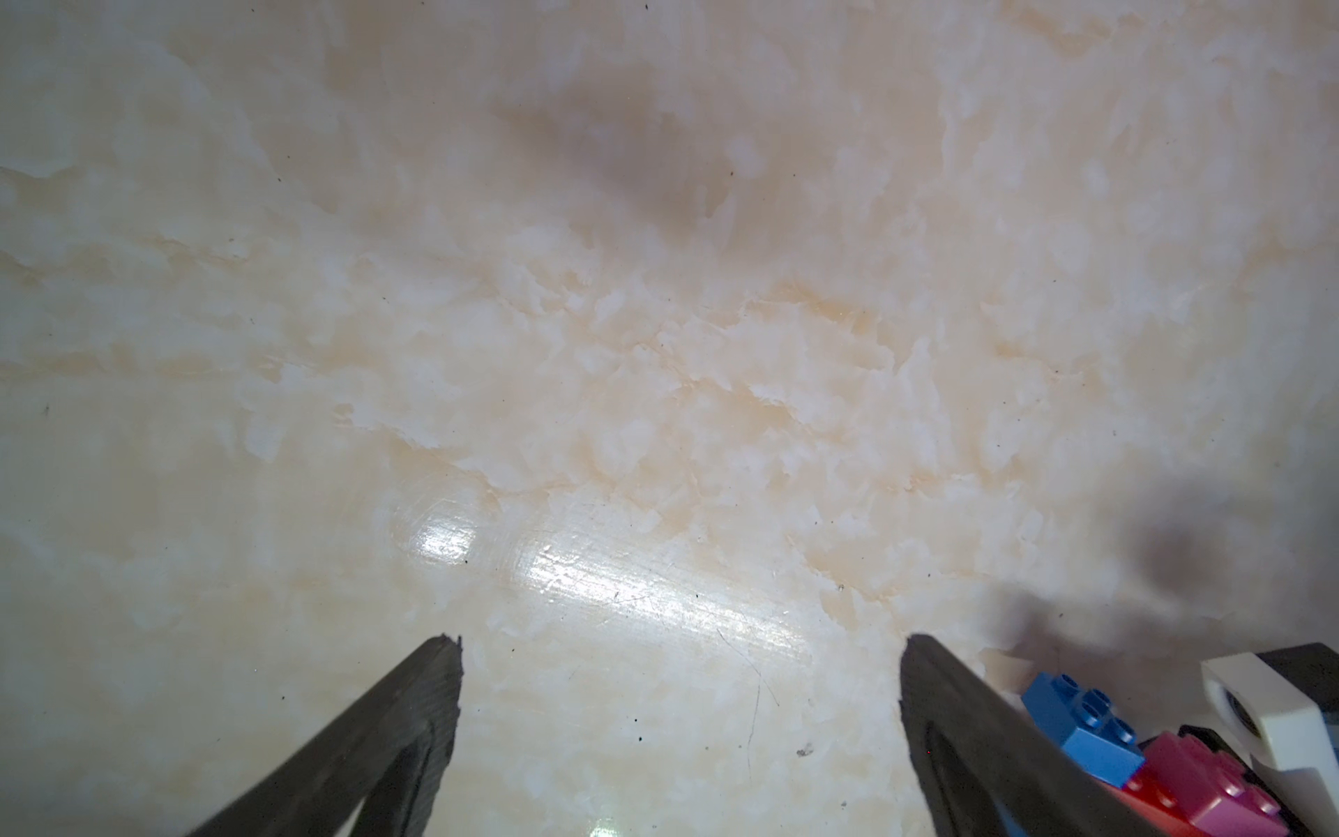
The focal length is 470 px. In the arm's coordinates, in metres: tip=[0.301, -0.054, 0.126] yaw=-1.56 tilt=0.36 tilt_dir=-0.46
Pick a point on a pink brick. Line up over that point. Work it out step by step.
Pink brick: at (1224, 806)
Where the gripper would land: (628, 486)
Gap right in the image ≈ 0.267 m
Gap up in the image ≈ -0.141 m
Image right, in the arm's axes = (cos(yaw), sin(yaw)) = (cos(-1.56), sin(-1.56)) = (0.011, -1.000)
Image up, in the arm's axes = (-sin(yaw), cos(yaw)) = (1.000, 0.011)
Move = gap right × image right + gap up × image up = 0.267 × (0.011, -1.000) + (-0.141) × (1.000, 0.011) = (-0.138, -0.269) m
New position = tip + move = (0.301, -0.054) + (-0.138, -0.269) = (0.163, -0.323) m
Distance to move = √((-0.138)² + (-0.269)²) = 0.302 m
Already lined up (within 0.02 m)? 0.302 ≥ 0.02, so no
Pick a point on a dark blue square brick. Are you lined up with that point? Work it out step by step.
Dark blue square brick: at (1071, 713)
Where the gripper would land: (628, 486)
Gap right in the image ≈ 0.207 m
Gap up in the image ≈ -0.106 m
Image right, in the arm's axes = (cos(yaw), sin(yaw)) = (cos(-1.56), sin(-1.56)) = (0.011, -1.000)
Image up, in the arm's axes = (-sin(yaw), cos(yaw)) = (1.000, 0.011)
Move = gap right × image right + gap up × image up = 0.207 × (0.011, -1.000) + (-0.106) × (1.000, 0.011) = (-0.104, -0.208) m
New position = tip + move = (0.301, -0.054) + (-0.104, -0.208) = (0.197, -0.262) m
Distance to move = √((-0.104)² + (-0.208)²) = 0.233 m
Lined up (within 0.02 m)? 0.233 ≥ 0.02, so no
